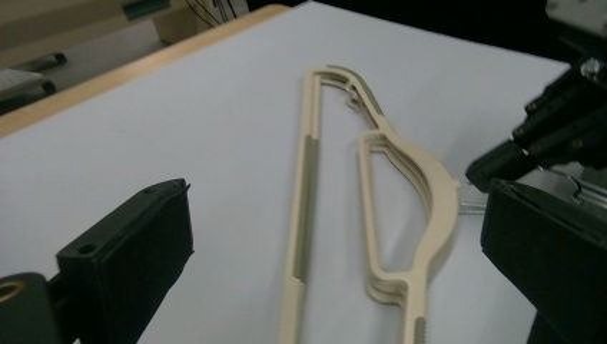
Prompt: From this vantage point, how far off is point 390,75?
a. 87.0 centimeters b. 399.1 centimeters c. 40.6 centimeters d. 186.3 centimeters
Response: c.

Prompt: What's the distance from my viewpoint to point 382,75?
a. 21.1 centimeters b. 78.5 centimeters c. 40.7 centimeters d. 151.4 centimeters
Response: c.

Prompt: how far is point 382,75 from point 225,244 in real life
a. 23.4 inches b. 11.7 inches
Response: b.

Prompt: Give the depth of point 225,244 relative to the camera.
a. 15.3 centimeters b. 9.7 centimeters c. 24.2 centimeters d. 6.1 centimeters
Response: c.

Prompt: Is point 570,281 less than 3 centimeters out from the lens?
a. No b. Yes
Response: a.

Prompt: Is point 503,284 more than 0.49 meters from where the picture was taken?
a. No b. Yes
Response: a.

